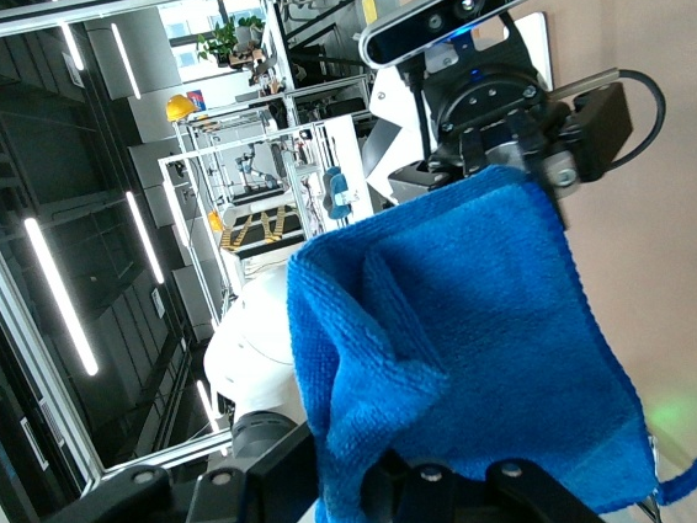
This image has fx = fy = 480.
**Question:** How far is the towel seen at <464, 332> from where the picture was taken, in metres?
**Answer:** about 0.141 metres

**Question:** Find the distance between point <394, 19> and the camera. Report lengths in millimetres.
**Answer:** about 266 millimetres

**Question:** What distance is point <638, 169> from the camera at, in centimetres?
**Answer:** about 61.6 centimetres

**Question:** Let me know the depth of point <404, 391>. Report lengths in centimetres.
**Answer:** about 11.4 centimetres

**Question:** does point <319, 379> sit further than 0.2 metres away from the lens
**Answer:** nope

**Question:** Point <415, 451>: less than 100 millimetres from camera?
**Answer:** nope

